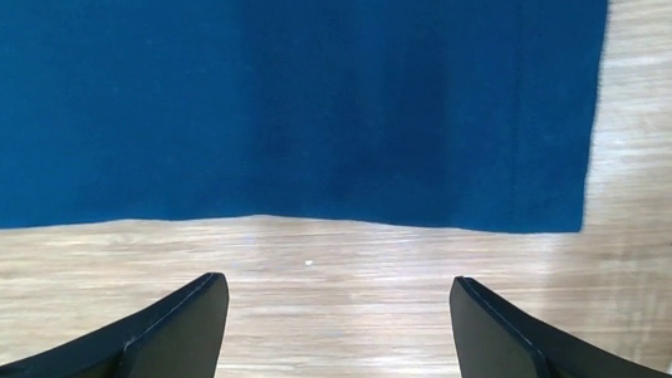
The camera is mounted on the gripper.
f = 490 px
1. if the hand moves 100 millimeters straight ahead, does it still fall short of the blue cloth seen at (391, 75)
no
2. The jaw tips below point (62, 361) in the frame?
no
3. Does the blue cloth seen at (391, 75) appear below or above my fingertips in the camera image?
above
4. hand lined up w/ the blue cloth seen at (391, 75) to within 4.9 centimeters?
yes
